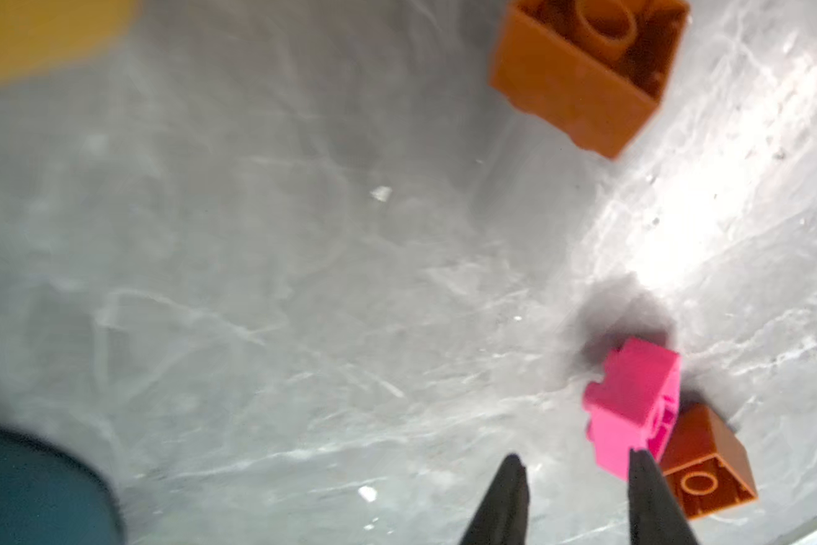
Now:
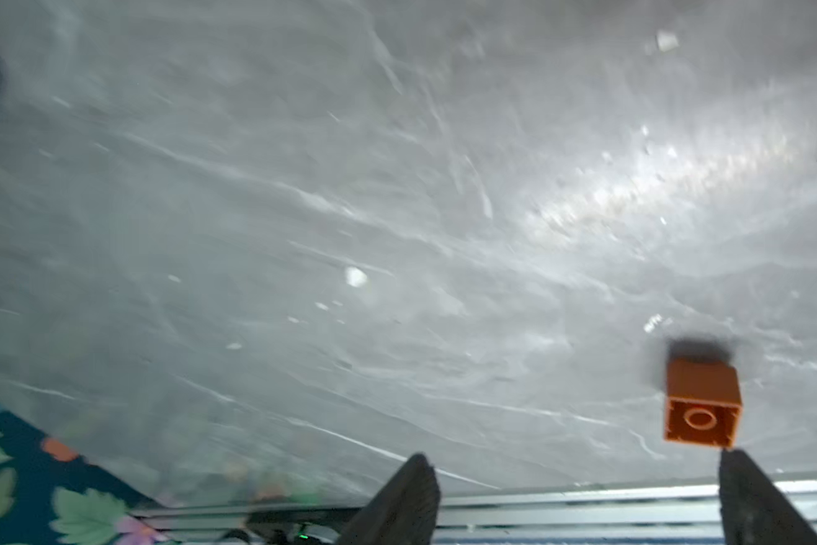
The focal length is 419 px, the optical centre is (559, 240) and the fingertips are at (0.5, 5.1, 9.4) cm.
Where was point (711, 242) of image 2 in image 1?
[572, 308]
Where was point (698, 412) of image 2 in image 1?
[691, 478]
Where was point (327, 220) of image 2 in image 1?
[316, 463]
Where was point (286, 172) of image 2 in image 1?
[268, 445]
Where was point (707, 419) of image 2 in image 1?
[707, 480]
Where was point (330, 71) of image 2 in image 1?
[230, 363]
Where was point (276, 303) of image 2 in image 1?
[344, 540]
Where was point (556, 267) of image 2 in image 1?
[483, 404]
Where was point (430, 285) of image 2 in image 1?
[416, 471]
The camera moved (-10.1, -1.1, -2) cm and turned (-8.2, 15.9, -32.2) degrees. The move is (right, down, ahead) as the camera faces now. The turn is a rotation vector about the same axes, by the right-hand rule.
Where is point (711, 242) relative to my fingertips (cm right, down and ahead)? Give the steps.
In image 1: (572, 308)
Lens distortion: small
With the camera's turn undone = (572, 308) rotated by (8.2, -15.9, 32.2) degrees = (437, 215)
Shift in x = 437 - 711 = -274 px
Pixels from centre = 437 - 559 = -122 px
Depth = (focal length * move right - pixels from centre * move ahead) / shift = (419 * (-10.1) - (-122) * (-2)) / (-274) = (-4231.9 - 244) / (-274) = -4475.9 / (-274) = 16.3 cm
Right of the camera = (x - centre x) * depth / focal length = (711 - 559) * 16.3 / 419 = 5.9 cm
Down from the camera = (y - centre y) * depth / focal length = (242 - 240) * 16.3 / 419 = 0.1 cm
Offset = (right, down, depth) - fingertips = (5.9, 0.1, 16.3) - (0.5, 5.1, 9.4) = (5.4, -5.0, 6.9) cm
Between the fingers? no
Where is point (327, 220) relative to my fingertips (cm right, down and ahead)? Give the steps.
In image 1: (316, 463)
Lens distortion: small
With the camera's turn undone = (316, 463) rotated by (8.2, -15.9, 32.2) degrees = (53, 211)
Shift in x = 53 - 327 = -274 px
Pixels from centre = 53 - 559 = -506 px
Depth = (focal length * move right - pixels from centre * move ahead) / shift = (419 * (-10.1) - (-506) * (-2)) / (-274) = (-4231.9 - 1012) / (-274) = -5243.9 / (-274) = 19.1 cm
Right of the camera = (x - centre x) * depth / focal length = (327 - 559) * 19.1 / 419 = -10.6 cm
Down from the camera = (y - centre y) * depth / focal length = (220 - 240) * 19.1 / 419 = -0.9 cm
Offset = (right, down, depth) - fingertips = (-10.6, -0.9, 19.1) - (0.5, 5.1, 9.4) = (-11.1, -6.0, 9.7) cm
Between the fingers? no
